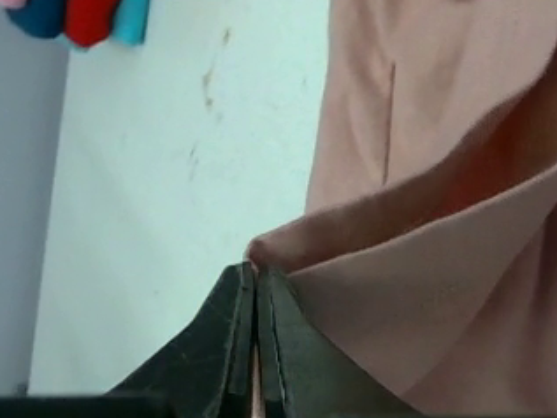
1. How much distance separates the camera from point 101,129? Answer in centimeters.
I'd say 53.8 centimeters.
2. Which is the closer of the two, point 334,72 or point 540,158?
Point 540,158 sits closer.
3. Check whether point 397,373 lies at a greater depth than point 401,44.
no
